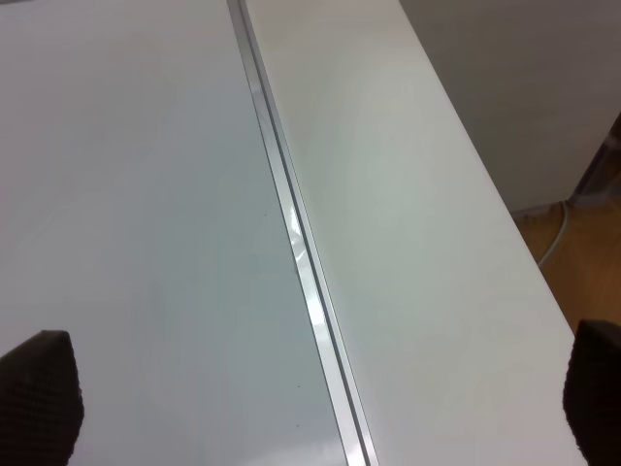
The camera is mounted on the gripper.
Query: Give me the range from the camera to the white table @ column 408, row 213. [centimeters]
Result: 44.5 centimeters
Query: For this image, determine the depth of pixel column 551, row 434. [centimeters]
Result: 35.0 centimeters
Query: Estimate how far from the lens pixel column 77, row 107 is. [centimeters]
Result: 49.9 centimeters
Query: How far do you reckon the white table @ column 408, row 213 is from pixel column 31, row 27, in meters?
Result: 0.397 meters
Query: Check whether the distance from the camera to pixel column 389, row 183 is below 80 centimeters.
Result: yep
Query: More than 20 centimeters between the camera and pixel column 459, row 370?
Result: yep
